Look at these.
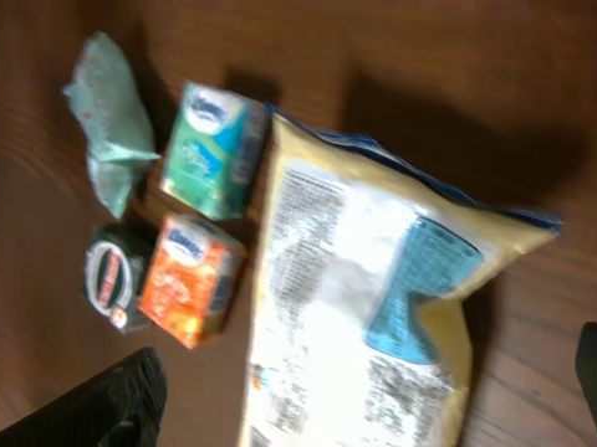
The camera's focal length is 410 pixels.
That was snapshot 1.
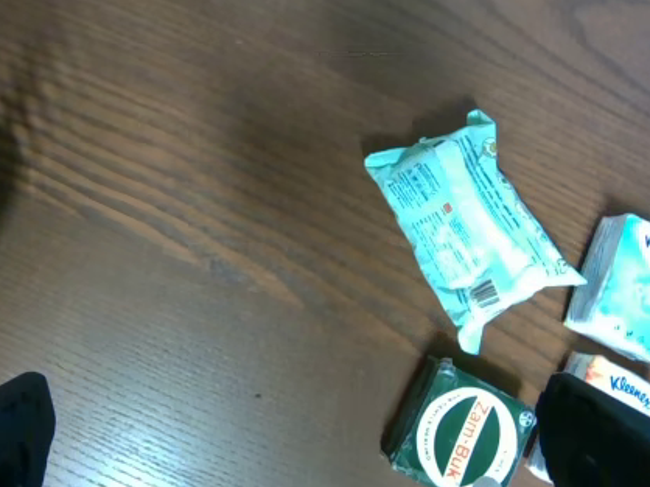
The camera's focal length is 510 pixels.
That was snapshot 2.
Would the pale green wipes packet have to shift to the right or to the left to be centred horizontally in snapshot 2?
left

